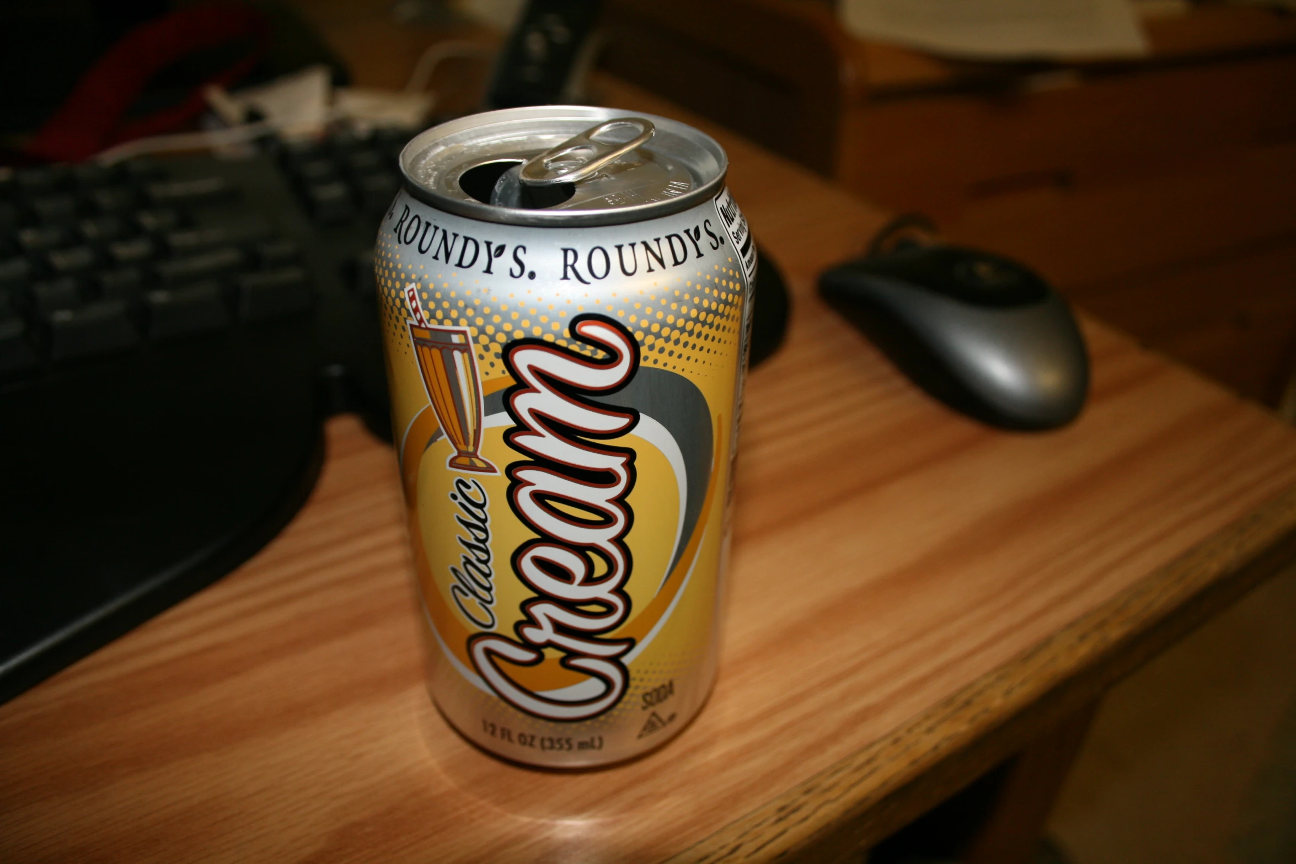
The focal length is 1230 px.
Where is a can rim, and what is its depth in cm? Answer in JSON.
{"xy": [561, 216], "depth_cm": 20.4}
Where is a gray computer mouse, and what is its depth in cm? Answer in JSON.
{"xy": [969, 332], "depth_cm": 35.2}
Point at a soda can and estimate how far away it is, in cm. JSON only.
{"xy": [567, 417], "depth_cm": 21.2}
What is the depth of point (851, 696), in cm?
26.5
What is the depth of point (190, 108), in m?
0.527
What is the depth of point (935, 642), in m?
0.278
